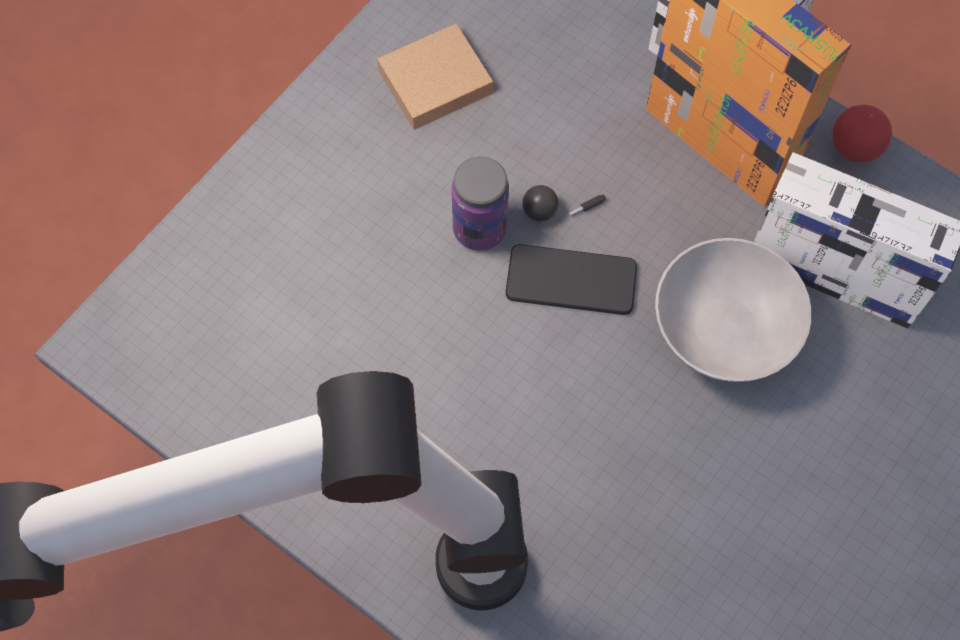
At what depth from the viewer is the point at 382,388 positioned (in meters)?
1.041

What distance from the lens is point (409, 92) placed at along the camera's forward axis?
1685 mm

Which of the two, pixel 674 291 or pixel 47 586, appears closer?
pixel 47 586

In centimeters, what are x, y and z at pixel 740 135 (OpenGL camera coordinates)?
(29.6, 21.0, -158.8)

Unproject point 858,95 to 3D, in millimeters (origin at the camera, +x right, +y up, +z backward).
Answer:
(726, 431, -2677)

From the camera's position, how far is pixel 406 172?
1676 mm

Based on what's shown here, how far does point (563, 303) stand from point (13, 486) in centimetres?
68.2

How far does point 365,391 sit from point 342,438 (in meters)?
0.039

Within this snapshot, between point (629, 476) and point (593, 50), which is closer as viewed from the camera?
point (629, 476)

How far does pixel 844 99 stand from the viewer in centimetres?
267.4

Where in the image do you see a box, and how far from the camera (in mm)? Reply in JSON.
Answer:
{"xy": [859, 240], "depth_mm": 1484}

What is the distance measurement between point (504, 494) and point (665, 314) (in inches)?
14.51

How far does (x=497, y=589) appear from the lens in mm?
1446

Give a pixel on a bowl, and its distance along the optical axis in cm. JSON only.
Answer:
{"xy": [733, 309], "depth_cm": 160.4}

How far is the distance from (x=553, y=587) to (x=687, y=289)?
1.234 ft

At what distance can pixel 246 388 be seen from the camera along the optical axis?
61.71 inches

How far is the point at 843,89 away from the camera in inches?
105.61

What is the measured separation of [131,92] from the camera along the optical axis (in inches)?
105.14

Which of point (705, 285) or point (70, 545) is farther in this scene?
point (705, 285)
